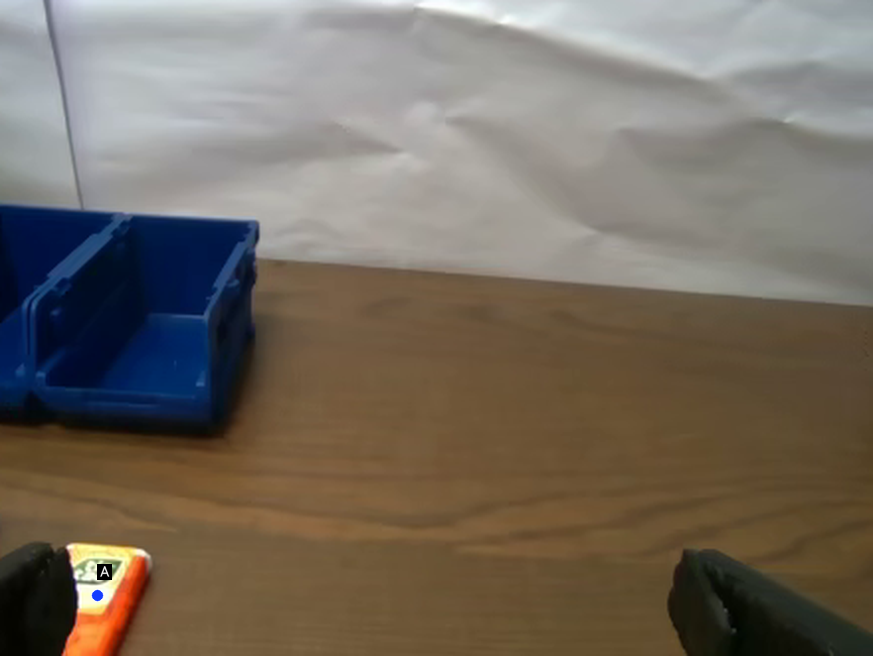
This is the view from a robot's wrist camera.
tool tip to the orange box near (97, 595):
0.214 m
